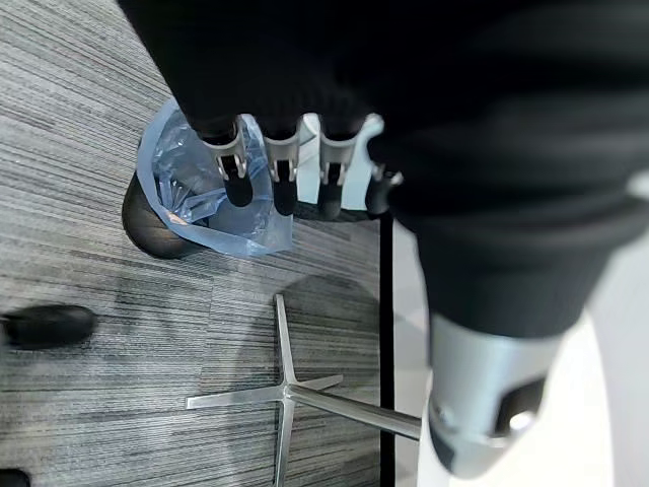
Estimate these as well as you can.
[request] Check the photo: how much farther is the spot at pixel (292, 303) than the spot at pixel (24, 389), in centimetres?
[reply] By about 32.6 cm.
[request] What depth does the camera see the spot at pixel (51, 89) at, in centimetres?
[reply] The spot at pixel (51, 89) sits about 52.1 cm away.
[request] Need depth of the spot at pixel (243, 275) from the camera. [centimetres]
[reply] 72.0 cm.
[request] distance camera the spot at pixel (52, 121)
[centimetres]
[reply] It's roughly 51.7 cm from the lens.
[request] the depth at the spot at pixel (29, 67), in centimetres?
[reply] Roughly 50.4 cm.
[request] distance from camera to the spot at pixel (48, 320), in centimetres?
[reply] Roughly 47.5 cm.
